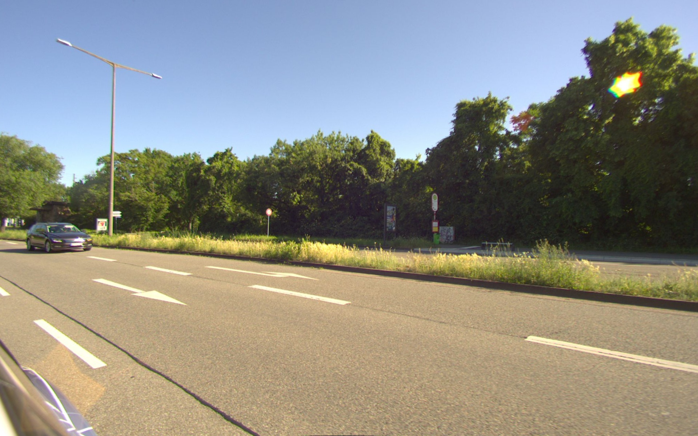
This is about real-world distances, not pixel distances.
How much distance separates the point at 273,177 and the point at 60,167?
24.4 metres

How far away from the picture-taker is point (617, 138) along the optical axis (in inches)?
881

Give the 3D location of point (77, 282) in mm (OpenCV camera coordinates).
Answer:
(-8157, 1957, 11143)

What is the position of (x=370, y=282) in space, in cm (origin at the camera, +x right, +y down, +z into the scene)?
(76, 182, 1031)

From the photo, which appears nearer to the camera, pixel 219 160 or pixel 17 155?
pixel 17 155

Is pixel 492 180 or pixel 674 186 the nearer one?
pixel 674 186

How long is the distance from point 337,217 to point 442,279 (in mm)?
30930

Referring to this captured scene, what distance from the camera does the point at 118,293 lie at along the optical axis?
9301 mm

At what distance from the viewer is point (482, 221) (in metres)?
27.1

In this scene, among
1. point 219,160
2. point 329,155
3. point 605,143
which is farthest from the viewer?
point 219,160

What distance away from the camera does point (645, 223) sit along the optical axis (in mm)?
20208

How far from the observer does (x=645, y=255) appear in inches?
844

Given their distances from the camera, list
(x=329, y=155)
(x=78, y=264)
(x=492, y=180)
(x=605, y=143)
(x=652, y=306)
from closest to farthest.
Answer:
(x=652, y=306) → (x=78, y=264) → (x=605, y=143) → (x=492, y=180) → (x=329, y=155)

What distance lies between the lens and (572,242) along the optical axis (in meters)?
23.9

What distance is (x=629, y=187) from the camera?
22.6 m

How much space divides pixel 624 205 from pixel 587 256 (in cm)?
365

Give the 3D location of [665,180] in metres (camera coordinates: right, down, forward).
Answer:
(17.46, -1.90, 19.69)

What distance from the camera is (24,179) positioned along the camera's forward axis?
36.7 metres

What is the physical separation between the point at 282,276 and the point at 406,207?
69.2 feet

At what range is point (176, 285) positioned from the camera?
412 inches

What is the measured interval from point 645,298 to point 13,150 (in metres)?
48.8

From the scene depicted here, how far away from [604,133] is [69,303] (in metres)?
31.9
